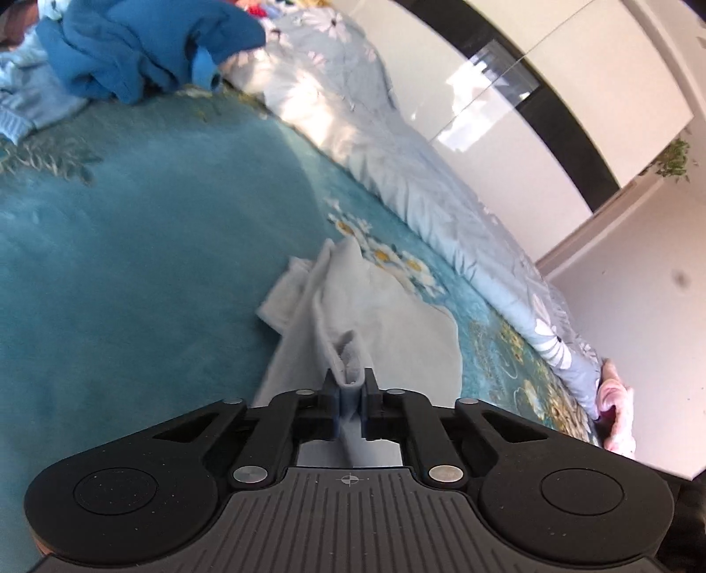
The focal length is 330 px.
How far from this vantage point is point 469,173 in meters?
1.709

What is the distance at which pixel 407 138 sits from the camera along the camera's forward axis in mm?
1079

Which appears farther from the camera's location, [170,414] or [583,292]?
[583,292]

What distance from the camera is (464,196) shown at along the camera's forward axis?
3.529ft

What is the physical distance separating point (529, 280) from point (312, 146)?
66.7 centimetres

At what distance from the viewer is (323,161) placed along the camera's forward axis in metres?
0.529

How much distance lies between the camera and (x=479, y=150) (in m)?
1.617

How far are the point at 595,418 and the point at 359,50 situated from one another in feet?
4.933

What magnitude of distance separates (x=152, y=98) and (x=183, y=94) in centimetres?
7.3

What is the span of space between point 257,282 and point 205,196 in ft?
0.345

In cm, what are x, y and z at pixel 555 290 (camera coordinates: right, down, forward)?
(117.0, -6.8, 161.8)

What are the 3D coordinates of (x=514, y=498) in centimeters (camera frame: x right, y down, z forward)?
(3.2, 3.8, 5.0)

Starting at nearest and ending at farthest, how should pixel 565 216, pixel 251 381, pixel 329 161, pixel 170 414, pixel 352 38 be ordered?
pixel 170 414, pixel 251 381, pixel 329 161, pixel 352 38, pixel 565 216

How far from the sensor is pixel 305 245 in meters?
0.342

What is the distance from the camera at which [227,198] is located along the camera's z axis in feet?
0.989

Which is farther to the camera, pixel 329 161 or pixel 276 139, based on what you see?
pixel 329 161

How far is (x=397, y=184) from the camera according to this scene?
0.566m

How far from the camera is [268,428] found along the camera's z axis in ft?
0.258

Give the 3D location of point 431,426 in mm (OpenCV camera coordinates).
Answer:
(22, 33, 81)

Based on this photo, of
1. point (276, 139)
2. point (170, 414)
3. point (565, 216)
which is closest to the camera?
point (170, 414)

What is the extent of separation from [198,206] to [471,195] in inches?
48.75

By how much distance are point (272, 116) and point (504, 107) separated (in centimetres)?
154.2
